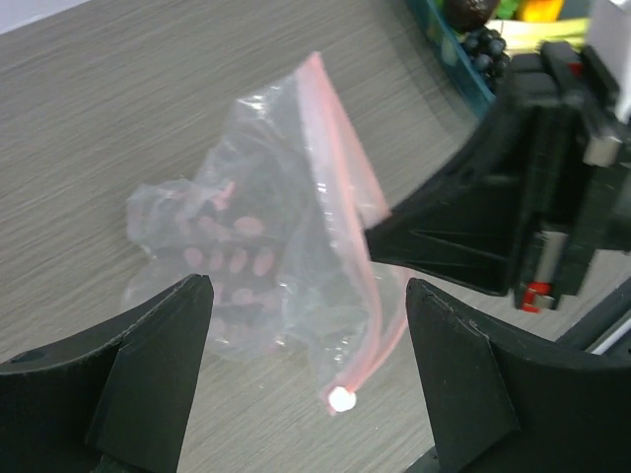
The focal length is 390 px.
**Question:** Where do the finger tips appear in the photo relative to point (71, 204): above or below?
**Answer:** below

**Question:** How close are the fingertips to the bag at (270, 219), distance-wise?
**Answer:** 31.0cm

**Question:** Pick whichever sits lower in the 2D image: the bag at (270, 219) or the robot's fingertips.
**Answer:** the robot's fingertips

